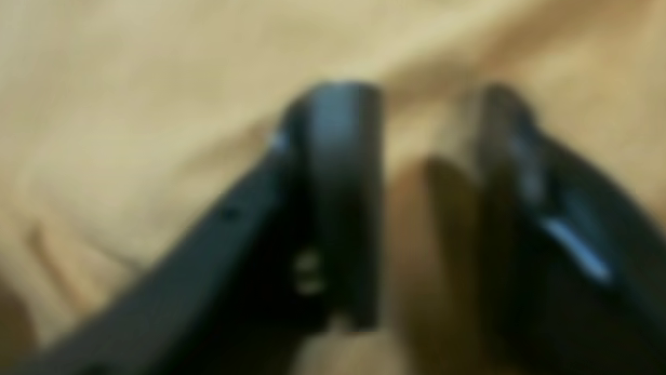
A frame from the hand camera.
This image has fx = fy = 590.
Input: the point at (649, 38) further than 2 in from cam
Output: yes
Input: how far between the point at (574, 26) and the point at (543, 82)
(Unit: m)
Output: 0.013 m
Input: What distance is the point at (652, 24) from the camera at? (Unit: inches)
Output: 4.1 in
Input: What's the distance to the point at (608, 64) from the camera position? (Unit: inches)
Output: 4.2 in
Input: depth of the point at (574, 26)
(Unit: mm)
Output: 110 mm
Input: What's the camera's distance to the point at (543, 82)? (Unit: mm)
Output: 112 mm
